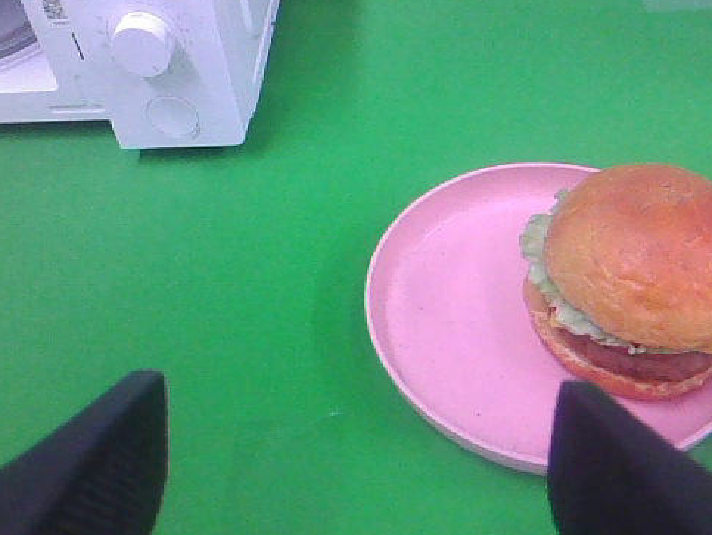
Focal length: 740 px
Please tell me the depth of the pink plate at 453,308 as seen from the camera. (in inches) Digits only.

17.1

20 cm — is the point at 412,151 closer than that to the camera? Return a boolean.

False

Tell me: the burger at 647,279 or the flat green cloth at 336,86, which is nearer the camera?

burger

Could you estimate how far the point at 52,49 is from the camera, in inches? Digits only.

19.0

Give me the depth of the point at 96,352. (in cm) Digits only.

43.8

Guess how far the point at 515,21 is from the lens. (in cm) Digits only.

63.5

